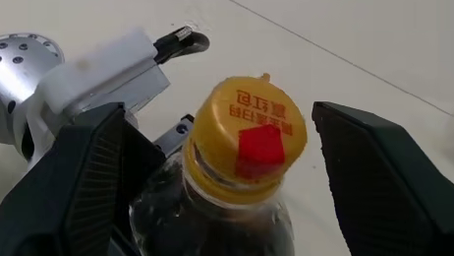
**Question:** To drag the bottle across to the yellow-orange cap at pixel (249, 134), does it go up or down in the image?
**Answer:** up

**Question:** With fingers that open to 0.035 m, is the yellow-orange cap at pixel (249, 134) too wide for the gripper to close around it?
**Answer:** No.

